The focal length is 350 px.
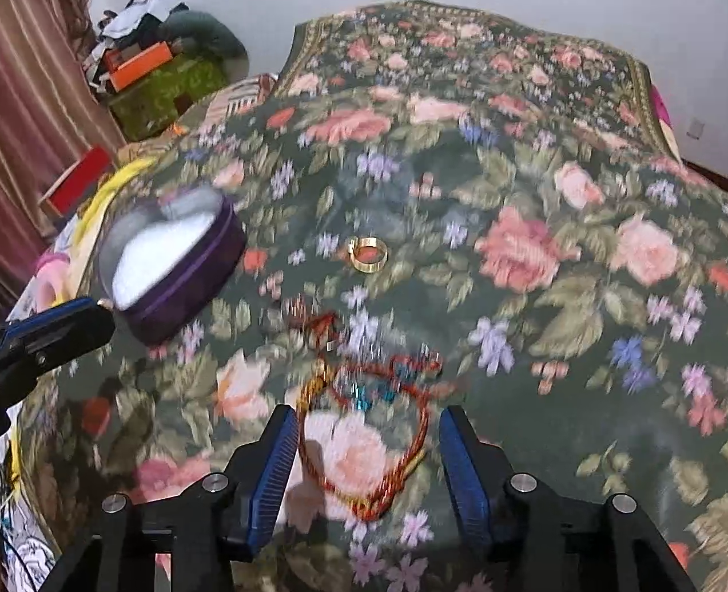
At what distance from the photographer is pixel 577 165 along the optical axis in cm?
18.7

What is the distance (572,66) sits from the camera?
0.48 meters

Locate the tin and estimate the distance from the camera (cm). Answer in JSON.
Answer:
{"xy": [176, 271], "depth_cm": 17.2}

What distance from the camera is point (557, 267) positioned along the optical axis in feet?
0.51

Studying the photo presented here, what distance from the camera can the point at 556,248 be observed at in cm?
16.5

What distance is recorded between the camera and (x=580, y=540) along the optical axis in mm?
55

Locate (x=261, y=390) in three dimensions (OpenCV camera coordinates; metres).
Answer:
(-0.047, 0.042, 0.152)

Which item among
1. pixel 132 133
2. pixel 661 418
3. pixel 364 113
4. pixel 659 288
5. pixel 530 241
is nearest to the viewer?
pixel 661 418

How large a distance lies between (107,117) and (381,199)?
1814 millimetres

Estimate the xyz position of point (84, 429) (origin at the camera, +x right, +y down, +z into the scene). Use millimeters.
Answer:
(-160, 71, 143)

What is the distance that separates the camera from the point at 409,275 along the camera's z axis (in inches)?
7.14

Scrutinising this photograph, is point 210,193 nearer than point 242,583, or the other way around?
point 242,583

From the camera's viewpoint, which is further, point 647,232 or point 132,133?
point 132,133

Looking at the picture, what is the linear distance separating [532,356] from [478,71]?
0.53 m

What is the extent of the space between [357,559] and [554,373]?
101mm

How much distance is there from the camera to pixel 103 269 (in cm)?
18.4

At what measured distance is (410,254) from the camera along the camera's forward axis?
0.19 meters

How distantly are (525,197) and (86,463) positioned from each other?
292mm
